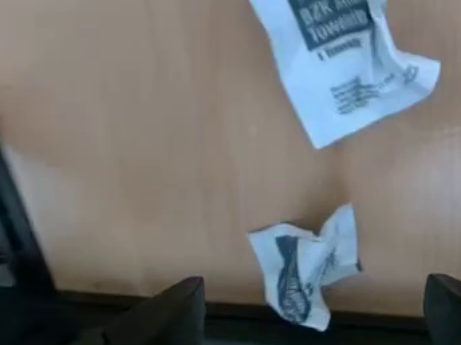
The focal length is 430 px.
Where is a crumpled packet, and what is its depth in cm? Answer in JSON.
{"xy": [304, 272], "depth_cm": 15.6}
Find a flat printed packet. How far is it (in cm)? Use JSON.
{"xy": [339, 55], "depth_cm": 11.5}
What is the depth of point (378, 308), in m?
0.17
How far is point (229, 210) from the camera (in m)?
0.15
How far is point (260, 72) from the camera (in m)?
0.13
